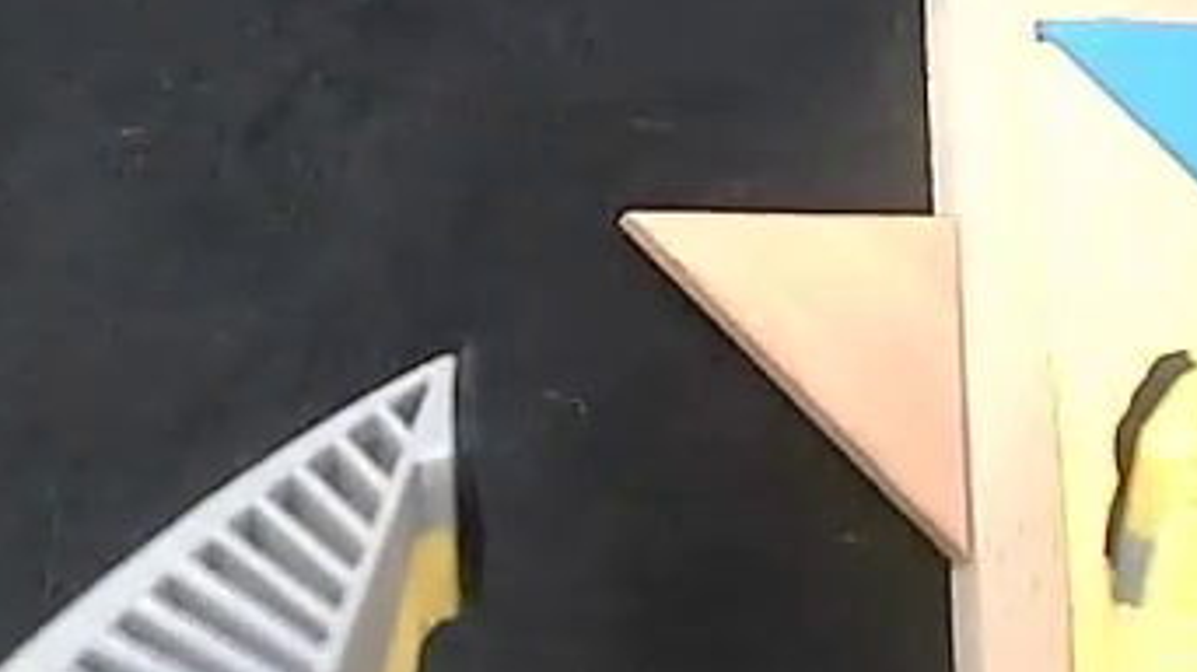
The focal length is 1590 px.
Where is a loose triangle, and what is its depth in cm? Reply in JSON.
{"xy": [848, 334], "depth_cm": 16.6}
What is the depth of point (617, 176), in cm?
17.1
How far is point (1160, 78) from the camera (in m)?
0.174
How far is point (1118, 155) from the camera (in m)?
0.172
